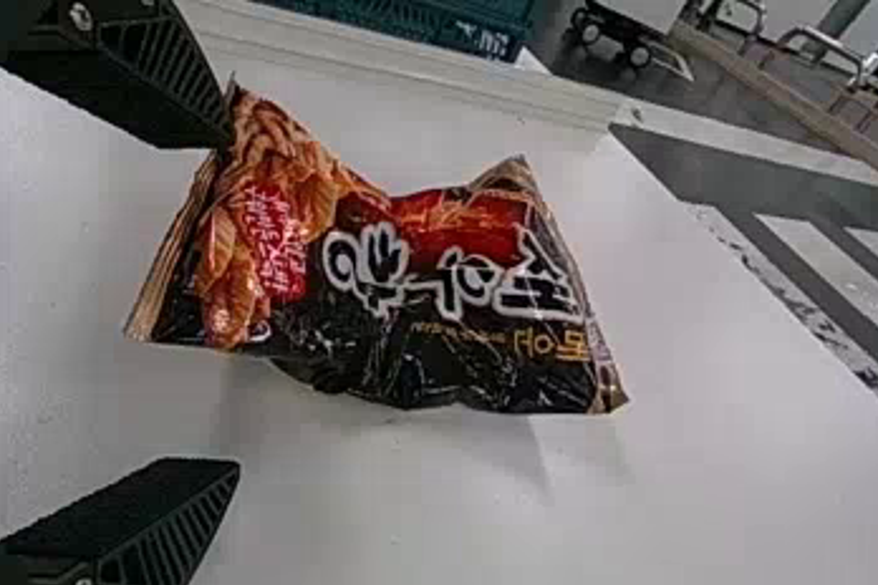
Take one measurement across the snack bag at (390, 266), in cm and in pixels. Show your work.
True span: about 17.5 cm
Edge pixels: (181, 214), (592, 317)
Span in the image = sqrt((592 - 181)^2 + (317 - 214)^2) = 424 px
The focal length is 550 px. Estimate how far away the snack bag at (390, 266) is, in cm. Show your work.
Depth = focal length * true span / span in the image = 550 * 17.5 / 424 = 22.7 cm
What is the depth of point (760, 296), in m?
0.459
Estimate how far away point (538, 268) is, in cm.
24.6
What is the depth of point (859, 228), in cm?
359.5
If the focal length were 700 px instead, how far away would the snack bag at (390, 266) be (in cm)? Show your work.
Depth = focal length * true span / span in the image = 700 * 17.5 / 424 = 28.9 cm
